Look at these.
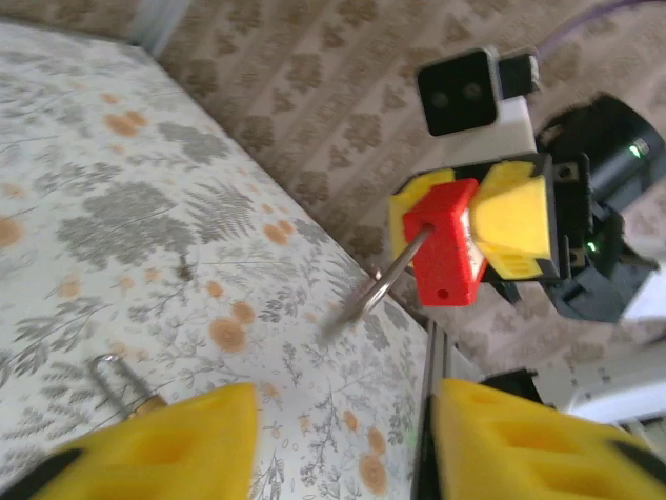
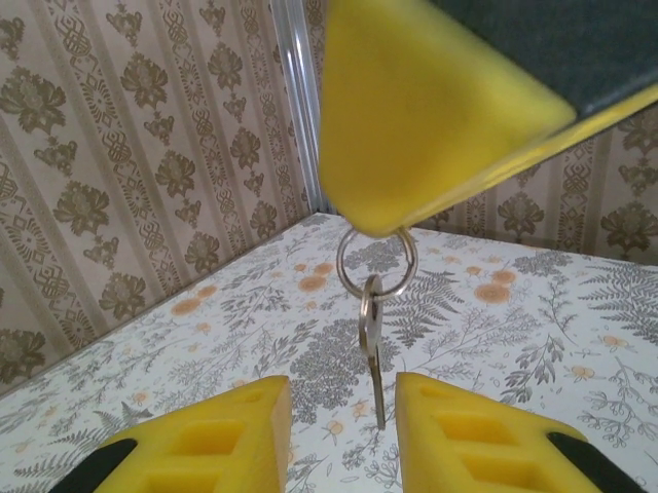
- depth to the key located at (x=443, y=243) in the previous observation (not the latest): 0.146 m
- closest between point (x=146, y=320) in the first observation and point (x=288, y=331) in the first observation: point (x=146, y=320) in the first observation
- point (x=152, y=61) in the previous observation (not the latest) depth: 0.691 m
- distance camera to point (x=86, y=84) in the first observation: 0.519 m
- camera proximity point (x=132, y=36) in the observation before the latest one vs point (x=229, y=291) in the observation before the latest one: point (x=229, y=291) in the observation before the latest one
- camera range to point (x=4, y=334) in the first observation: 0.269 m
